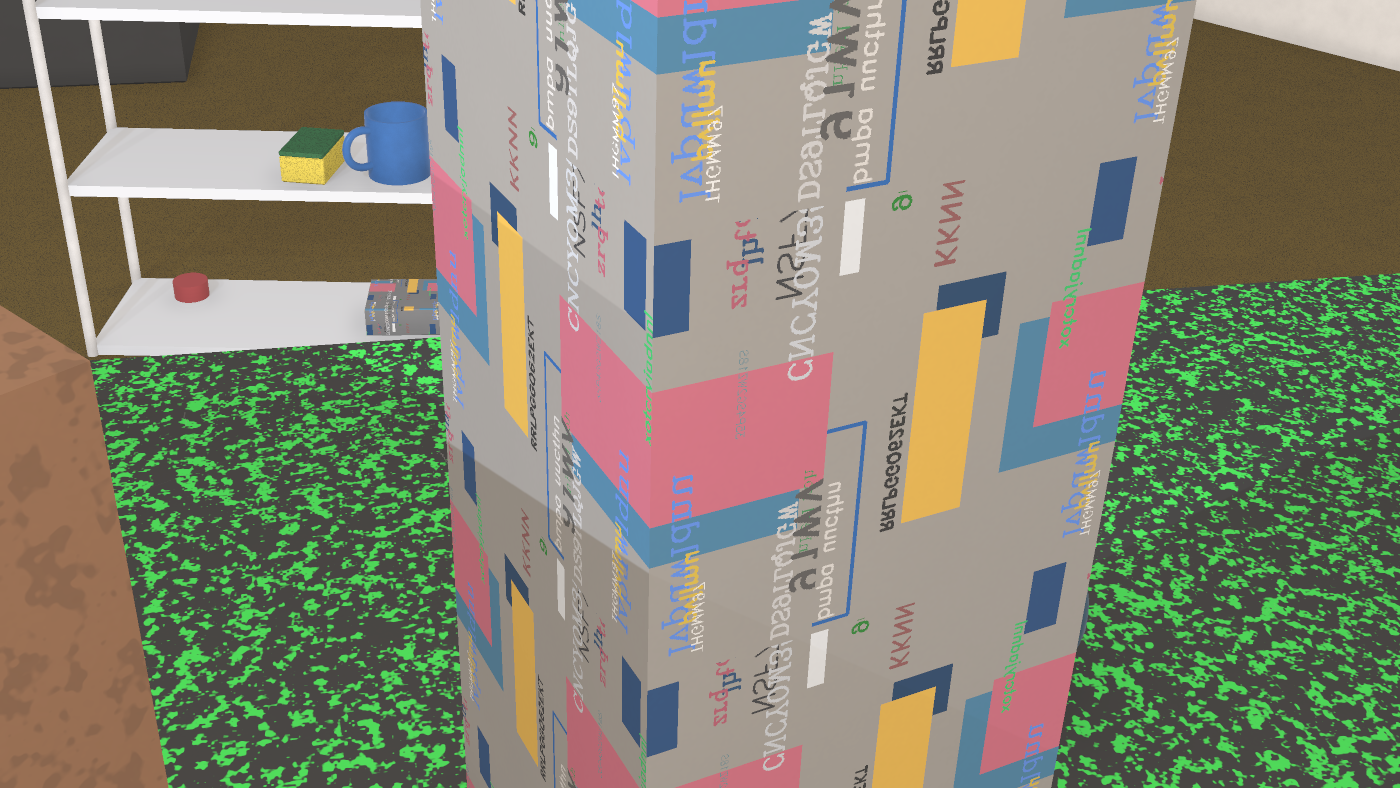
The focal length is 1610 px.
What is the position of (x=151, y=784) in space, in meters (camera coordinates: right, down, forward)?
(-0.045, 0.032, 0.133)

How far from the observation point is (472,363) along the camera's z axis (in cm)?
22.9

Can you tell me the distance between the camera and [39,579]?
117mm

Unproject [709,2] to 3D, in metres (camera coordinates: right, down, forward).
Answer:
(0.001, -0.037, 0.153)

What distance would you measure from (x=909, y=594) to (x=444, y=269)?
8.1cm

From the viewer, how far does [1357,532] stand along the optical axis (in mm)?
401

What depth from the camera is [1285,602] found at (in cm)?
37.5

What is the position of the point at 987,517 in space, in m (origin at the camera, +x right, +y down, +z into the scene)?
(0.037, 0.016, 0.205)

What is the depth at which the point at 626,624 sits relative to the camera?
19.4 centimetres

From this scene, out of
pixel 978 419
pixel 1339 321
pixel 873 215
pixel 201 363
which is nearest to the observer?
pixel 873 215

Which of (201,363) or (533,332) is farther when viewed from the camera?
(201,363)

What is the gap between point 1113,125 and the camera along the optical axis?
18.4 cm

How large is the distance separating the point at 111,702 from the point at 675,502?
0.070 meters

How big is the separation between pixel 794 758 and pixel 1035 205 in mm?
78

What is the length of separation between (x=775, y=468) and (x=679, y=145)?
4.3 centimetres

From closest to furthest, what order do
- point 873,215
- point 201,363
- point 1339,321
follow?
point 873,215
point 201,363
point 1339,321

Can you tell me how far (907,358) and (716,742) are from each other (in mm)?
55

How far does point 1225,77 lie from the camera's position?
10.483 ft

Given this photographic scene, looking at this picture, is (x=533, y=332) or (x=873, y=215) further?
(x=533, y=332)

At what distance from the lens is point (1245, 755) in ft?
1.083

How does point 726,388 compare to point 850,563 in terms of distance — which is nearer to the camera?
point 726,388

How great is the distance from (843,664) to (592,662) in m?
0.032

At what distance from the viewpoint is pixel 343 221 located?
248.4cm
